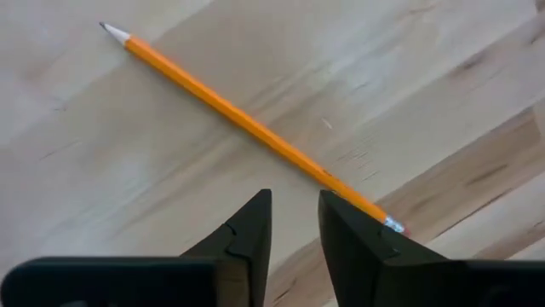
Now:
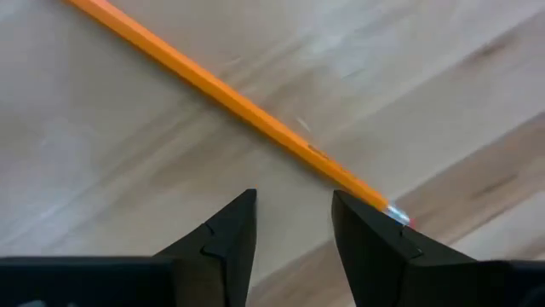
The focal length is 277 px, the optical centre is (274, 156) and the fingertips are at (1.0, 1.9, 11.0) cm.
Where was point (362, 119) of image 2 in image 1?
[370, 121]
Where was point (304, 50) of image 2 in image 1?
[325, 70]
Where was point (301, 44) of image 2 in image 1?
[323, 65]
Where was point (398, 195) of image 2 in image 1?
[402, 183]
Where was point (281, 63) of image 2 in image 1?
[308, 80]
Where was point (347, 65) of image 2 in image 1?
[357, 80]
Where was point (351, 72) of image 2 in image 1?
[360, 85]
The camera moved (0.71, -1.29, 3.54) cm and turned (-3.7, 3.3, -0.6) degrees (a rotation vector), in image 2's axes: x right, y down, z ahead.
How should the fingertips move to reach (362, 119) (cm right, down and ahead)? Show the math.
Same point in image 1: (370, 121)
Lens distortion: small
Corrected for the turn = (370, 121) rotated by (3.7, -3.3, 0.6) degrees = (354, 104)
Parallax in y = 104 − 119 = -15 px
Pixels from centre = 104 − 156 = -52 px
Depth = (focal length × move down − pixels from centre × move ahead) ÷ parallax = (277 × (-1.29) − (-52) × 3.54) ÷ (-15) = (-357.33 − (-184.08)) ÷ (-15) = -173.25 ÷ (-15) = 11.6 cm
Right of the camera = (x − centre x) × depth ÷ focal length = (362 − 274) × 11.6 ÷ 277 = 3.7 cm
Down from the camera = (y − centre y) × depth ÷ focal length = (119 − 156) × 11.6 ÷ 277 = -1.5 cm
Offset = (right, down, depth) − fingertips = (3.7, -1.5, 11.6) − (1.0, 1.9, 11.0) = (2.7, -3.4, 0.6) cm
Between the fingers? no
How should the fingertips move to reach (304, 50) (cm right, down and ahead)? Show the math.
Same point in image 1: (325, 70)
Lens distortion: small
Corrected for the turn = (325, 70) rotated by (3.7, -3.3, 0.6) degrees = (311, 51)
Parallax in x = 311 − 304 = 7 px, too small to triangulate
Depth by eye ≈ 10.4 cm
Right of the camera = (x − centre x) × depth ÷ focal length = (304 − 274) × 10.4 ÷ 277 = 1.1 cm
Down from the camera = (y − centre y) × depth ÷ focal length = (50 − 156) × 10.4 ÷ 277 = -4.0 cm
Offset = (right, down, depth) − fingertips = (1.1, -4.0, 10.4) − (1.0, 1.9, 11.0) = (0.1, -5.9, -0.6) cm
Between the fingers? no
